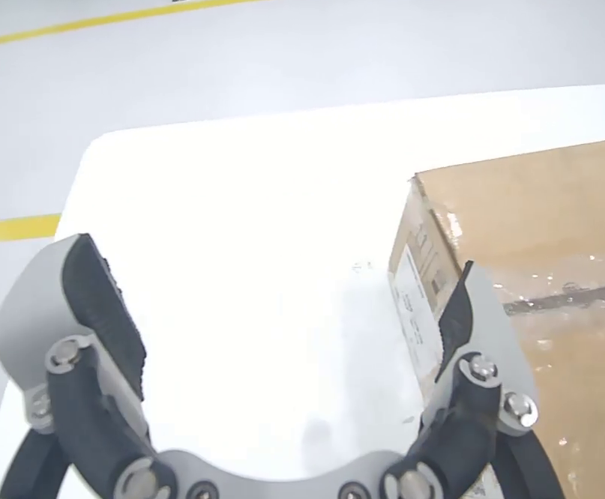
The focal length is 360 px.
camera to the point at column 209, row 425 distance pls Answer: 34.5 centimeters
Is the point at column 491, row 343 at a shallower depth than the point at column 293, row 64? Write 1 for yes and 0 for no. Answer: 1
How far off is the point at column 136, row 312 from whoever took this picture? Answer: 40.6 centimeters
